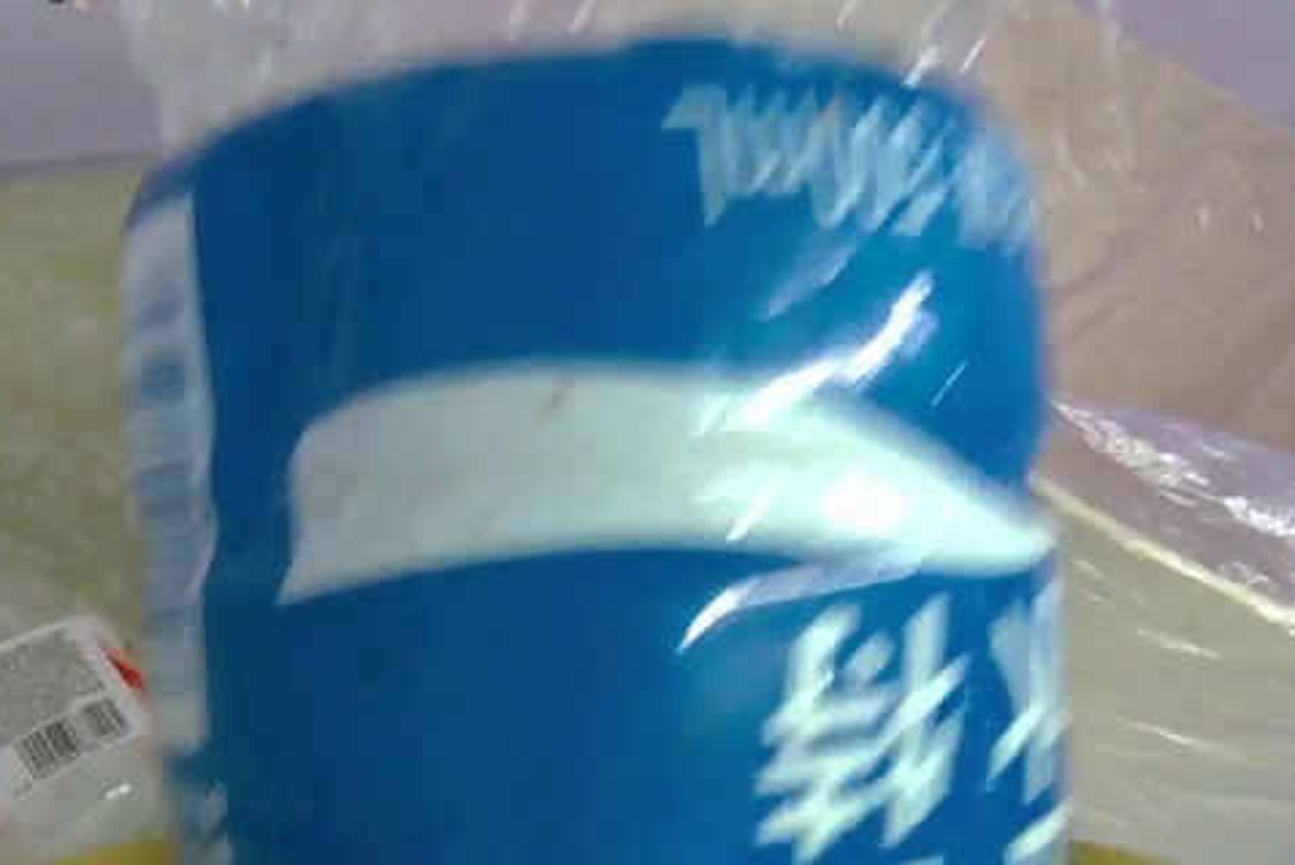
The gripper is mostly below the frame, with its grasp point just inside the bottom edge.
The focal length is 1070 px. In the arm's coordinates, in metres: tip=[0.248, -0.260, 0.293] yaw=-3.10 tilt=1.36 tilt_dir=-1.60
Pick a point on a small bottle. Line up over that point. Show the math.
Small bottle: at (14, 714)
Where the gripper would land: (608, 828)
Gap right in the image ≈ -0.107 m
Gap up in the image ≈ 0.130 m
Image right, in the arm's axes = (cos(yaw), sin(yaw)) = (cos(-3.10), sin(-3.10)) = (-0.999, -0.042)
Image up, in the arm's axes = (-sin(yaw), cos(yaw)) = (0.042, -0.999)
Move = gap right * image right + gap up * image up = -0.107 * (-0.999, -0.042) + 0.130 * (0.042, -0.999) = (0.112, -0.125) m
Goal = tip + move = (0.248, -0.260) + (0.112, -0.125) = (0.360, -0.385) m
Distance to move = sqrt(0.112^2 + (-0.125)^2) = 0.168 m
Lined up to begin with (within 0.02 m)? 0.168 >= 0.02, so no
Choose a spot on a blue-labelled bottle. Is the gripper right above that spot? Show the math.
Blue-labelled bottle: at (597, 606)
Where the gripper would land: (608, 828)
Gap right in the image ≈ -0.014 m
Gap up in the image ≈ -0.010 m (as if seen from straight overhead; perspective puts the point's pixel above the landing spot)
Image right, in the arm's axes = (cos(yaw), sin(yaw)) = (cos(-3.10), sin(-3.10)) = (-0.999, -0.042)
Image up, in the arm's axes = (-sin(yaw), cos(yaw)) = (0.042, -0.999)
Move = gap right * image right + gap up * image up = -0.014 * (-0.999, -0.042) + (-0.010) * (0.042, -0.999) = (0.014, 0.011) m
Goal = tip + move = (0.248, -0.260) + (0.014, 0.011) = (0.262, -0.249) m
Distance to move = sqrt(0.014^2 + 0.011^2) = 0.018 m
Lined up (within 0.02 m)? 0.018 < 0.02, so yes
